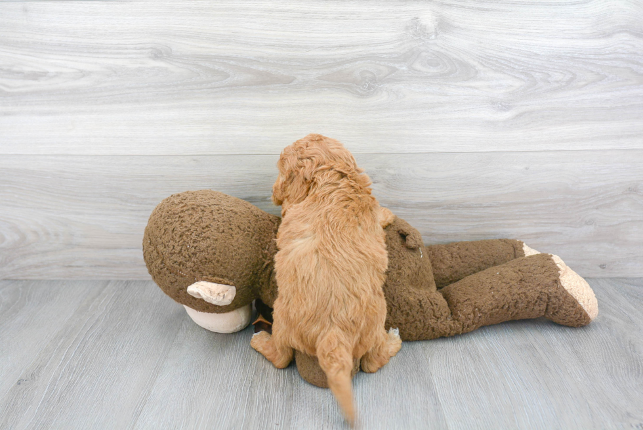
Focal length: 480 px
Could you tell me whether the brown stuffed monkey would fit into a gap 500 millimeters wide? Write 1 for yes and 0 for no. 1
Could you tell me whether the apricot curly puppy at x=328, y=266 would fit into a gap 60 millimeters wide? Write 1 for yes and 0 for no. 0
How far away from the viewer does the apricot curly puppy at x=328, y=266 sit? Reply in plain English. Relative to the camera, the apricot curly puppy at x=328, y=266 sits at a depth of 519 millimeters.
